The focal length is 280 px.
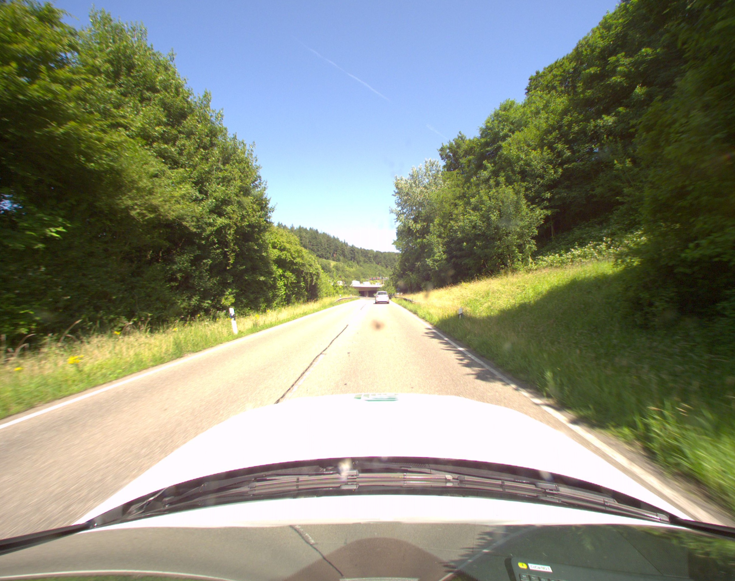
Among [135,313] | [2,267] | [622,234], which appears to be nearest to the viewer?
[2,267]

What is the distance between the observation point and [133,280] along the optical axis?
28.3 feet

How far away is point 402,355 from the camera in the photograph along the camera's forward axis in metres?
6.52

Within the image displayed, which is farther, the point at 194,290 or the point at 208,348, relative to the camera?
the point at 194,290

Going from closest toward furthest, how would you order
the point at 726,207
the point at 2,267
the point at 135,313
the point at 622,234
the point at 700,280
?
the point at 726,207, the point at 2,267, the point at 700,280, the point at 622,234, the point at 135,313

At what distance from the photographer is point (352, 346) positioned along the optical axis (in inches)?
302

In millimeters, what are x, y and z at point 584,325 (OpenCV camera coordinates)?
(5692, 976, 7406)

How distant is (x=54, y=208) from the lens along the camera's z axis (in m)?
6.24

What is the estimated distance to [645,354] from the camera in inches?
203

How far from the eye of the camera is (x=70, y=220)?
6881mm

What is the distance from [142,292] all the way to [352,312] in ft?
41.5

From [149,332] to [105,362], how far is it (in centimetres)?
351

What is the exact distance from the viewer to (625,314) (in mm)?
6851

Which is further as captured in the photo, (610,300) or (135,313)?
(135,313)

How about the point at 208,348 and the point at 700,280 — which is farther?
the point at 208,348

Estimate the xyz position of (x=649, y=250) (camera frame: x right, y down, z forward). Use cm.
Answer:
(617, -84, 612)

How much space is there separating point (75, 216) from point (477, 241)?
87.4 feet

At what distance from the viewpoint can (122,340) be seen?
749cm

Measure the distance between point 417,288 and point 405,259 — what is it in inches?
680

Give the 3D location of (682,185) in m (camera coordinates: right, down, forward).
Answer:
(6.04, -1.99, 5.36)

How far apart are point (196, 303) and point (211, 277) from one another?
154cm

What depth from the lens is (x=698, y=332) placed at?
550 centimetres

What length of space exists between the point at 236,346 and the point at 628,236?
10946mm
